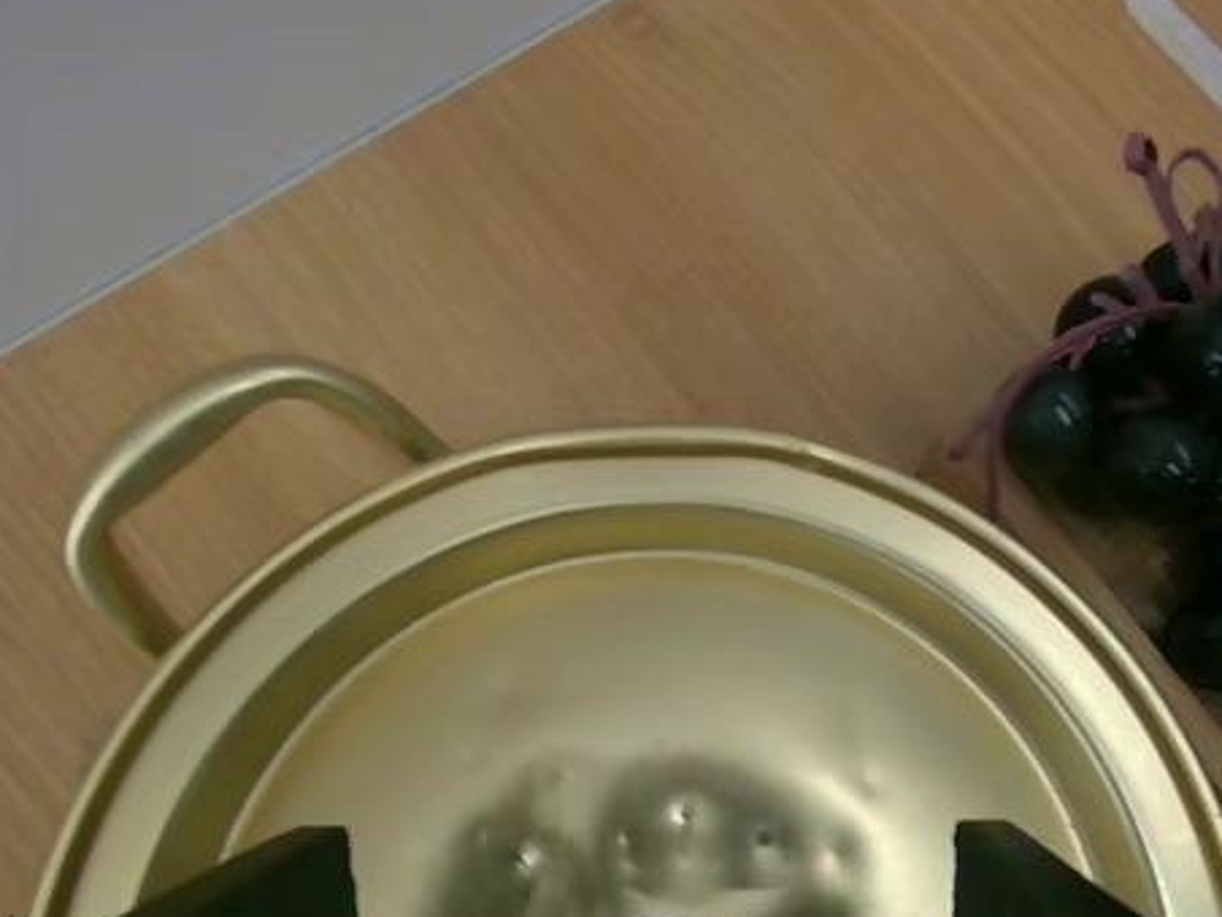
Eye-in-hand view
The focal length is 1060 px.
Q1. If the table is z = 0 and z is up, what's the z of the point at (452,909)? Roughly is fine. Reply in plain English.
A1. It's 72 millimetres up.

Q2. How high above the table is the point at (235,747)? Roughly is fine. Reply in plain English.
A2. It's 72 millimetres up.

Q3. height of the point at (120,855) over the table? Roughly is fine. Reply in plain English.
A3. Its height is 73 millimetres.

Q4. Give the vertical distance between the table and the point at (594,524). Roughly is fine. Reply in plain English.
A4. Its height is 71 millimetres.

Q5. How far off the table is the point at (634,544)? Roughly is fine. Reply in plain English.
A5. It's 69 millimetres up.

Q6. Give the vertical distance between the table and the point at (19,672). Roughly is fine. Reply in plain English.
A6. Its height is 0 millimetres.

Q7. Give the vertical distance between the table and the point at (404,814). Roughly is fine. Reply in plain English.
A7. It's 69 millimetres up.

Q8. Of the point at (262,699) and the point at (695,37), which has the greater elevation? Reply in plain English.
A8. The point at (262,699) is higher.

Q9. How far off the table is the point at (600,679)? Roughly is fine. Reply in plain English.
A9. It's 69 millimetres up.

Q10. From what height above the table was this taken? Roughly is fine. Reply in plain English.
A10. It's 224 millimetres up.

